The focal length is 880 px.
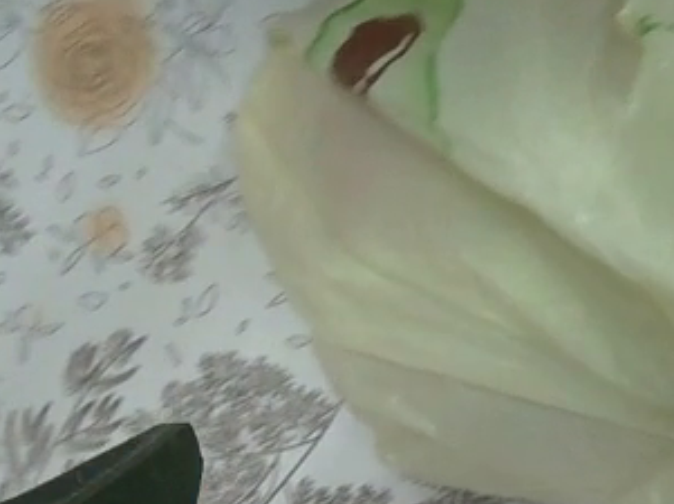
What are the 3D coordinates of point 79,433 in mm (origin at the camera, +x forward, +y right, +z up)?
(299, -84, -60)

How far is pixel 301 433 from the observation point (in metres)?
0.277

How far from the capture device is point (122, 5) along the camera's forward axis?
0.284 meters

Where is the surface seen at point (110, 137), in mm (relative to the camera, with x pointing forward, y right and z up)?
(288, -69, 34)

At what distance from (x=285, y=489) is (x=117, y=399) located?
63 mm

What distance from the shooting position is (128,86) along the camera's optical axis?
0.286m

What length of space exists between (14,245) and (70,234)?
0.067ft

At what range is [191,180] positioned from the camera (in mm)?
282

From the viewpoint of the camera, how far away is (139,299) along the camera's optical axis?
0.289 meters

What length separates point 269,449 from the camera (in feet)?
0.919

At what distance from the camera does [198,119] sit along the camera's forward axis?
0.280 m

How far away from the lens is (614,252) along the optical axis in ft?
0.400

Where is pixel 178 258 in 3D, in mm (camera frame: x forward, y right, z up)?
(285, -49, -3)

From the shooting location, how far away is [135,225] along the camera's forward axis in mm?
288
